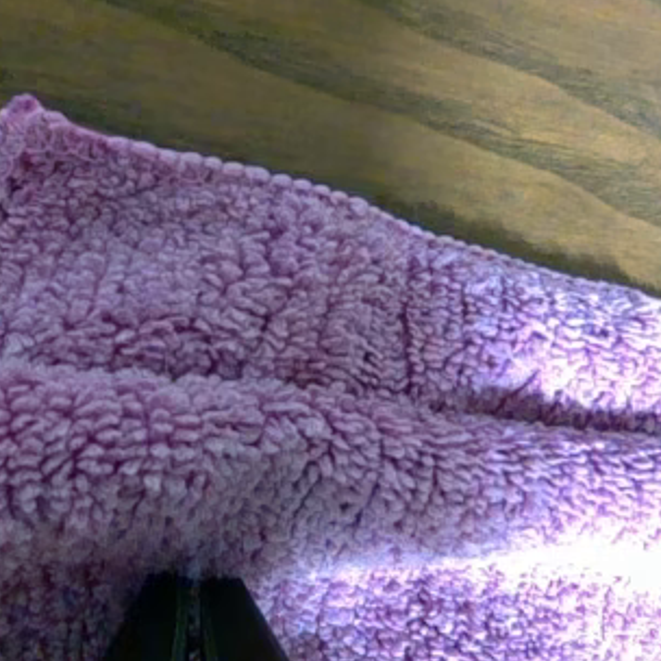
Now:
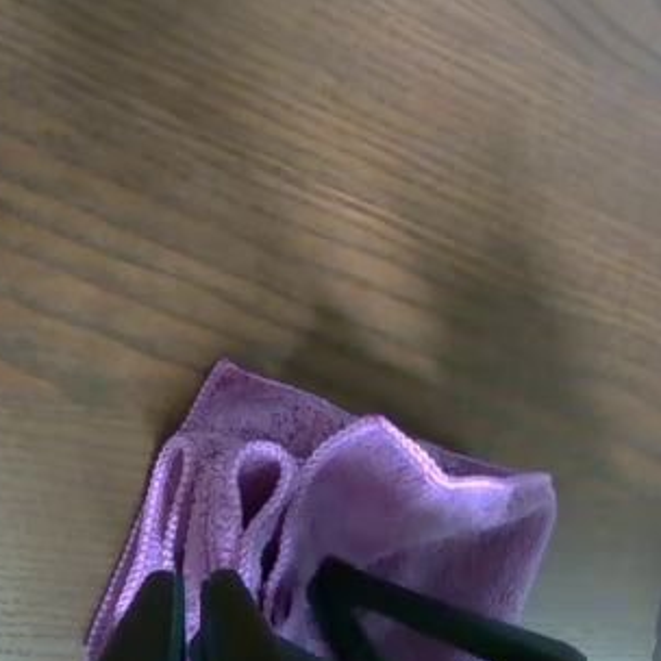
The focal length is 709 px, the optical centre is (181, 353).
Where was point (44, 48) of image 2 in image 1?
out of view
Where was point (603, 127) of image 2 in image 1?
out of view
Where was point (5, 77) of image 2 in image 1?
out of view
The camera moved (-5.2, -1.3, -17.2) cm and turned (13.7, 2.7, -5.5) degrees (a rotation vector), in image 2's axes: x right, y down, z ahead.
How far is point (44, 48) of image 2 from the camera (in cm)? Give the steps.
Match in image 1: out of view, so can't triangulate
Depth: about 21.4 cm
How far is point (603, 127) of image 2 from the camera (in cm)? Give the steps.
Match in image 1: out of view, so can't triangulate
Depth: about 31.9 cm
